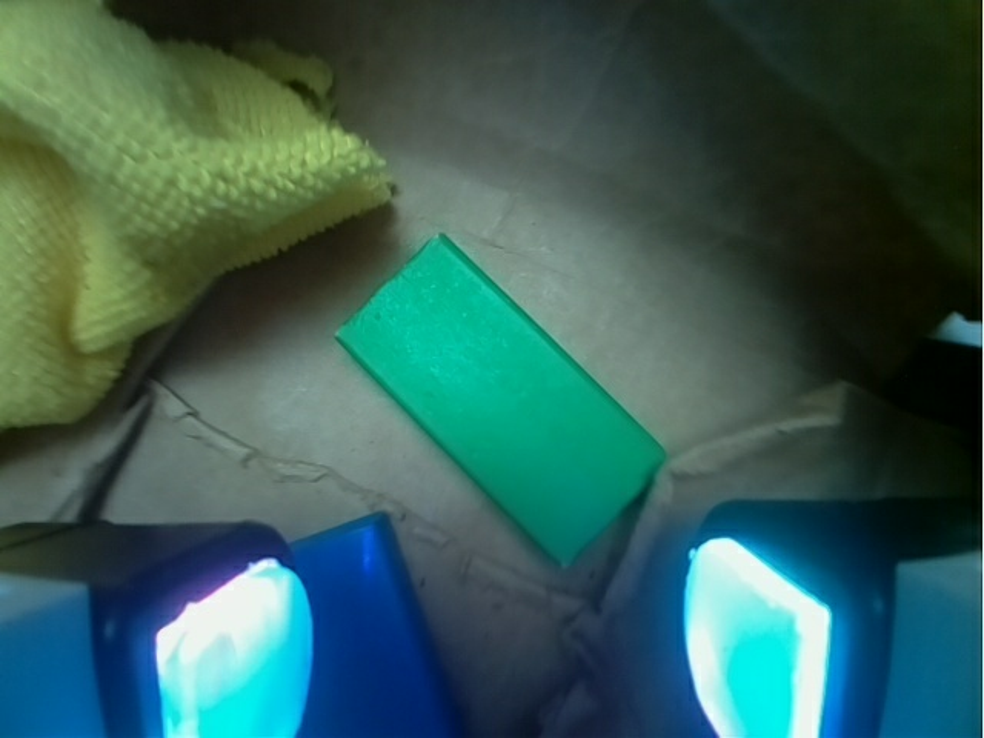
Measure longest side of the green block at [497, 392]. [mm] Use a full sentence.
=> At full length, the green block at [497, 392] measures close to 58 millimetres.
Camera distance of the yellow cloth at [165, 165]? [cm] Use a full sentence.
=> The yellow cloth at [165, 165] has a depth from the camera of 5.7 centimetres.
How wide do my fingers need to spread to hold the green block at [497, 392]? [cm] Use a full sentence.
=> Width-wise, the green block at [497, 392] comes in at 2.8 centimetres.
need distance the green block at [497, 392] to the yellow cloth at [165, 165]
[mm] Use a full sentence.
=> Measured point to point, the green block at [497, 392] and the yellow cloth at [165, 165] are 60 millimetres apart.
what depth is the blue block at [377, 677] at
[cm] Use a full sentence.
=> Relative to the camera, the blue block at [377, 677] sits at a depth of 8.9 centimetres.
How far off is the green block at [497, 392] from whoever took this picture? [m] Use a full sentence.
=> From the lens, the green block at [497, 392] is about 0.092 metres away.
